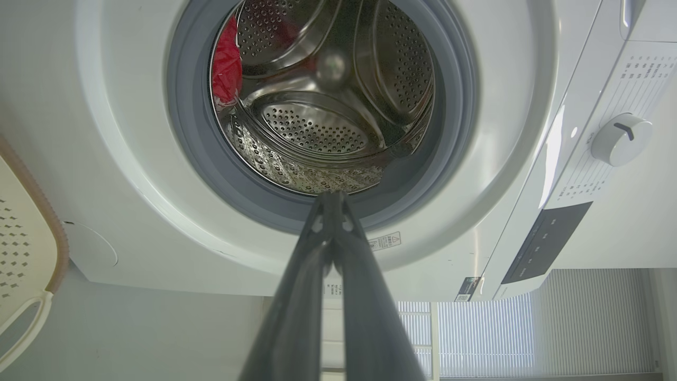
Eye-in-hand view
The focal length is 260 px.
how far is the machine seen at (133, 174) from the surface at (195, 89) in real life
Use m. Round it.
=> about 0.14 m
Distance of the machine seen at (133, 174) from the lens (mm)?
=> about 330 mm
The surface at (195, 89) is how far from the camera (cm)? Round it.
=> about 30 cm
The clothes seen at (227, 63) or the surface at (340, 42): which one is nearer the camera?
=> the clothes seen at (227, 63)
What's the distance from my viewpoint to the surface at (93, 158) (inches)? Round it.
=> about 12 in
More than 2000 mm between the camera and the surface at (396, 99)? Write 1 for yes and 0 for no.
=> 0
